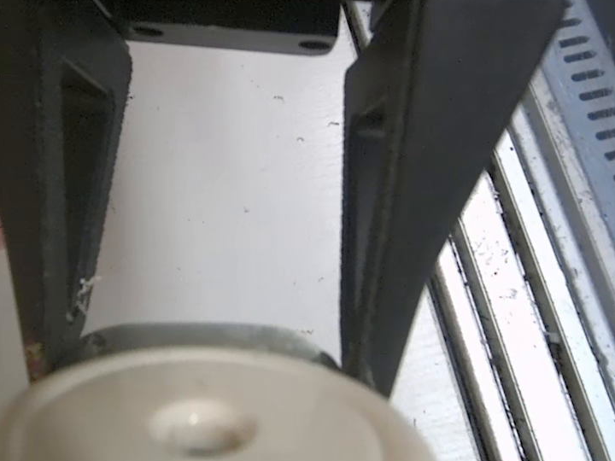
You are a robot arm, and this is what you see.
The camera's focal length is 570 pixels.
Q: Give me the depth of the point at (38, 1).
A: 9 cm
Q: Where along the depth axis is the point at (25, 44), counting from the camera?
A: 9 cm
Q: Estimate how far the point at (493, 100) lies from the point at (432, 370) in the physical scene.
A: 23 cm
